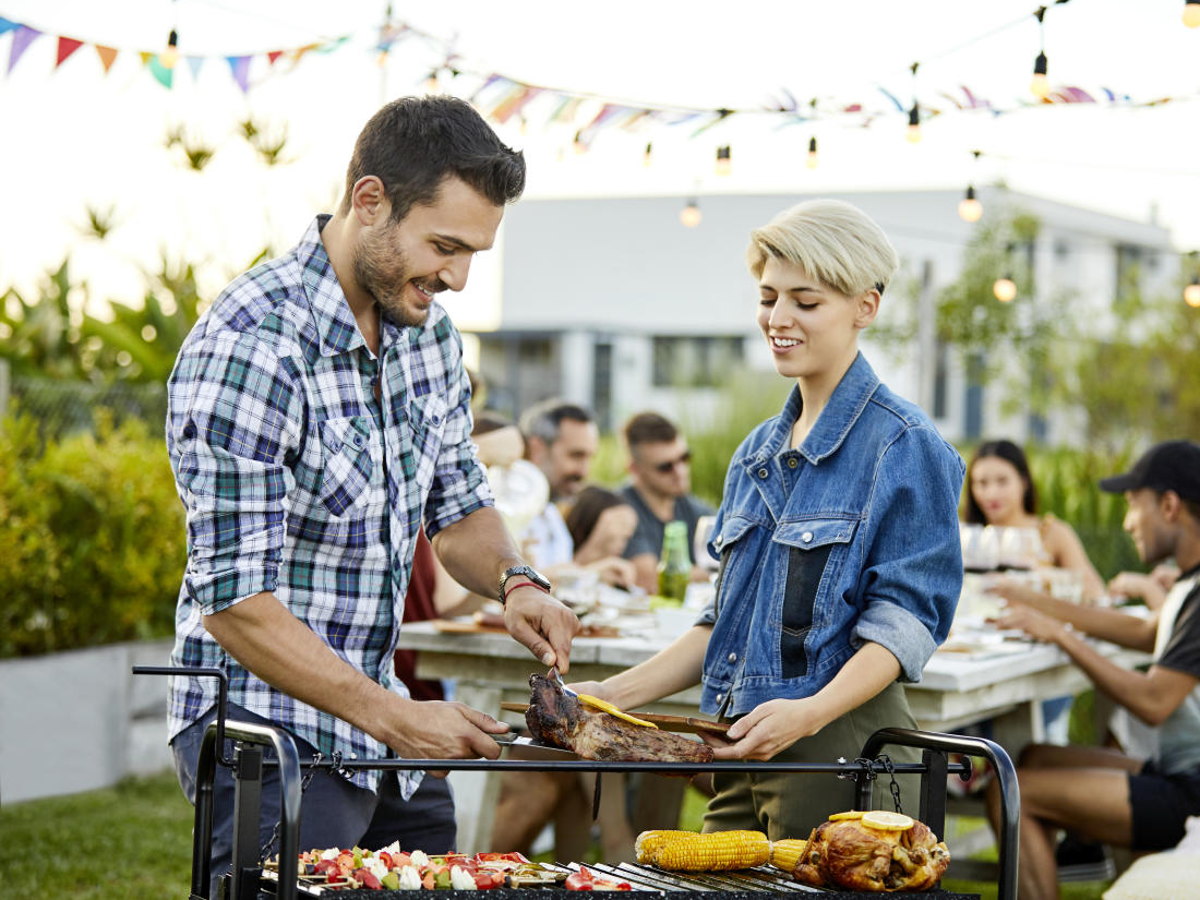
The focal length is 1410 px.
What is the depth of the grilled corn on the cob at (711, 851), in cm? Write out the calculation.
Edge pixels: (635, 851), (771, 851)
Real size: about 20.2 cm
Size in pixels = 771 - 635 = 136 px
Depth = focal length * real size / size in pixels = 1410 * 20.2 / 136 = 209.4 cm
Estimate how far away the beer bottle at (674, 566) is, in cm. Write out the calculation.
Edge pixels: (682, 520), (669, 598)
Real size: about 28.1 cm
Size in pixels = sqrt((682 - 669)^2 + (598 - 520)^2) = 79 px
Depth = focal length * real size / size in pixels = 1410 * 28.1 / 79 = 501.5 cm
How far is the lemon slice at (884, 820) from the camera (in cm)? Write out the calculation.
Edge pixels: (860, 818), (913, 824)
Real size: about 7.7 cm
Size in pixels = sqrt((913 - 860)^2 + (824 - 818)^2) = 53 px
Depth = focal length * real size / size in pixels = 1410 * 7.7 / 53 = 204.8 cm
